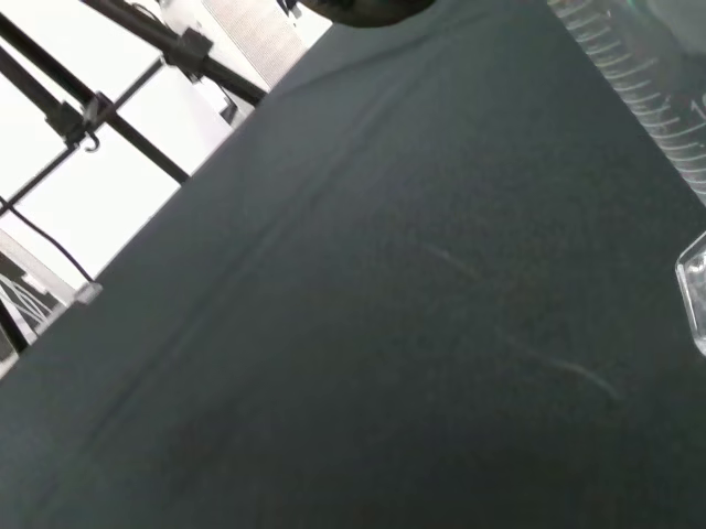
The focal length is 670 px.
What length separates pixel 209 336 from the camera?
35.5 centimetres

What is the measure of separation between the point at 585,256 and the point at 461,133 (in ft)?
0.46

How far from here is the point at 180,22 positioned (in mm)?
2596

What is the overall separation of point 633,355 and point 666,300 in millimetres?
20

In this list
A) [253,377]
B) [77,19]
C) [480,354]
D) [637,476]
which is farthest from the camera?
[77,19]

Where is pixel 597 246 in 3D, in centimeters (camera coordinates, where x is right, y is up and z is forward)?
(7.9, 0.6, 22.2)

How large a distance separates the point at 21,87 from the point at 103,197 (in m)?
1.92

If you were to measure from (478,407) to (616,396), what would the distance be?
1.64 inches

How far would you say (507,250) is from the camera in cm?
24.9

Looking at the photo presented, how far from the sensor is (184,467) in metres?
0.28

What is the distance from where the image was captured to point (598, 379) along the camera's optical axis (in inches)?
7.22

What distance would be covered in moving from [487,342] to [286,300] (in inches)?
5.30

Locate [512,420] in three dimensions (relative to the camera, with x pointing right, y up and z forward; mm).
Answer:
(44, -44, 191)

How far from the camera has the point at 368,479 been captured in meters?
0.21

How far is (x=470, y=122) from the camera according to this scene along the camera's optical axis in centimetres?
34.6

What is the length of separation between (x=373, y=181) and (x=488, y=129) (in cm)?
7.1

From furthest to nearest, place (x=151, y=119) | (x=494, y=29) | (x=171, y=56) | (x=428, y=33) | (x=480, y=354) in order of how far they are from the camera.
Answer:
(x=151, y=119) → (x=171, y=56) → (x=428, y=33) → (x=494, y=29) → (x=480, y=354)

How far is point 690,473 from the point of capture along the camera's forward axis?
0.493ft

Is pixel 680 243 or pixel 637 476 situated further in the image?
pixel 680 243

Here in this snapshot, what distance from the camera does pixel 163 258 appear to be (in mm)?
502

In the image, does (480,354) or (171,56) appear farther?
(171,56)

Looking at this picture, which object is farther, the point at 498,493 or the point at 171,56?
the point at 171,56

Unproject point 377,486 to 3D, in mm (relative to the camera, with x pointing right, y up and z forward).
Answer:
(7, -67, 205)
